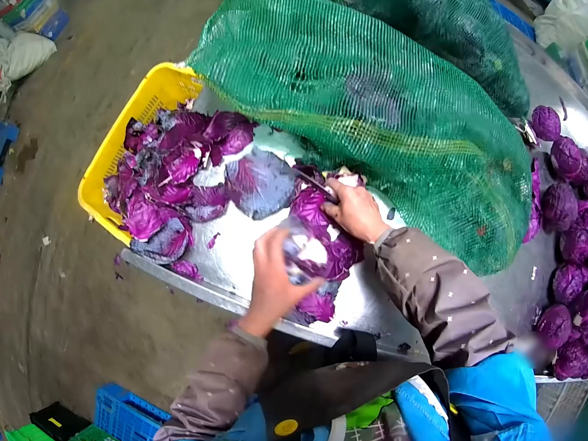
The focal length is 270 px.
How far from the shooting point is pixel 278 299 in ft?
1.151

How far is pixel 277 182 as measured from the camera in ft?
1.553

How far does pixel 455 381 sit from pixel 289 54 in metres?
0.503

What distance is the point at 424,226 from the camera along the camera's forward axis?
1.350 feet

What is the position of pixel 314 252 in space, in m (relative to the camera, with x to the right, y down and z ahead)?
(0.029, 0.044, 0.375)

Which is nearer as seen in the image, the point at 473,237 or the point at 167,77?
the point at 473,237

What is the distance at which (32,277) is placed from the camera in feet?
4.063

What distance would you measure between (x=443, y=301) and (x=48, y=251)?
6.838ft

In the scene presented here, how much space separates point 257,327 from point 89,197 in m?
0.792

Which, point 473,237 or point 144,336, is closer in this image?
point 473,237

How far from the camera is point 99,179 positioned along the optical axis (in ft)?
2.502

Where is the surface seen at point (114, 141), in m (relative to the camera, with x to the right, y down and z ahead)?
(-0.621, -0.279, 0.764)

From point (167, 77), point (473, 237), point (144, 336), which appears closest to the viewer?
point (473, 237)

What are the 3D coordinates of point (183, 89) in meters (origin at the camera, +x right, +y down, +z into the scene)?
(-0.422, -0.521, 0.907)

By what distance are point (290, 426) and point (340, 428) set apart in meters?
0.050

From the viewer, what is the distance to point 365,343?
0.373m

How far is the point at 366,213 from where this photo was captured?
14.88 inches

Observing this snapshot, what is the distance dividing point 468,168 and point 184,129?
55.4 cm

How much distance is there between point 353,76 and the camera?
379 mm

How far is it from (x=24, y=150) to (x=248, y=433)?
8.606 feet

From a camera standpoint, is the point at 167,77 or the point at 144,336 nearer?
the point at 167,77

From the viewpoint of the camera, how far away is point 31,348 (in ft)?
3.786

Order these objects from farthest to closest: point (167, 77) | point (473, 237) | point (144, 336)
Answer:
point (144, 336), point (167, 77), point (473, 237)
